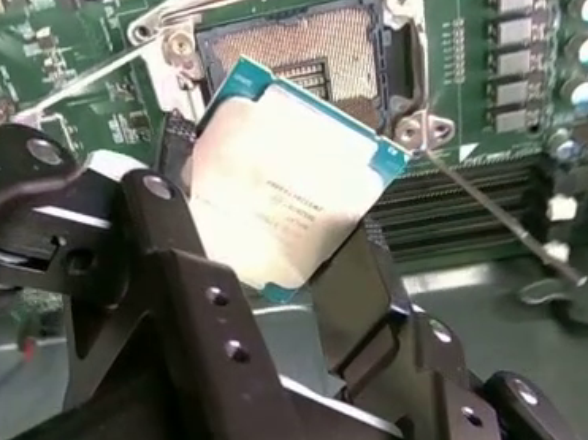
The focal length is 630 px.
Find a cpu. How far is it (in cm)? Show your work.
Pixel: (297, 178)
Edges: (196, 138), (351, 231)
Apparent span = √((351 − 196)² + (231 − 138)²) = 181 px
True span ≈ 4.4 cm
Distance = focal length × true span / apparent span = 630 × 4.4 / 181 = 15.3 cm
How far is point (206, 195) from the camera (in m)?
0.14
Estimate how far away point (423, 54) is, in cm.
20.2
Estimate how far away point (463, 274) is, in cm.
25.8
